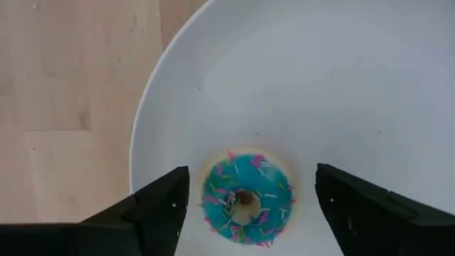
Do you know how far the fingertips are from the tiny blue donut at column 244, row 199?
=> 14 millimetres
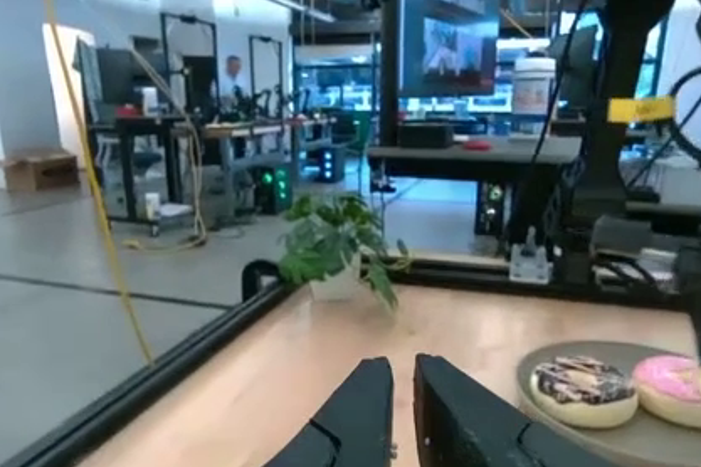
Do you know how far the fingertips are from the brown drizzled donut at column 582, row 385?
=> 360 millimetres
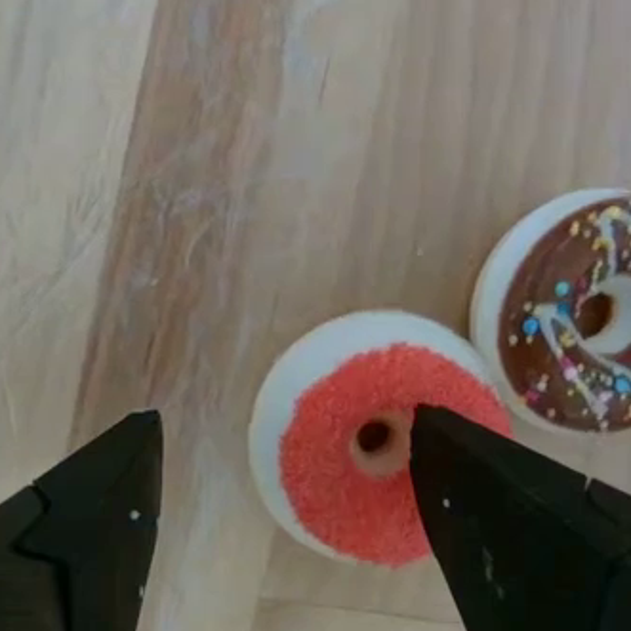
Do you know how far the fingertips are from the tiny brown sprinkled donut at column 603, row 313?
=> 72 millimetres
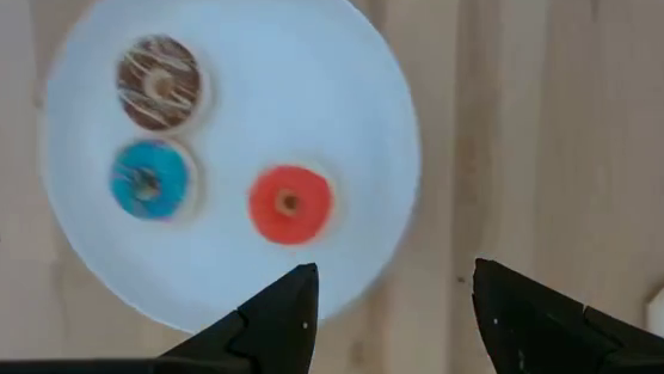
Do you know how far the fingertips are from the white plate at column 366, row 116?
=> 112 millimetres
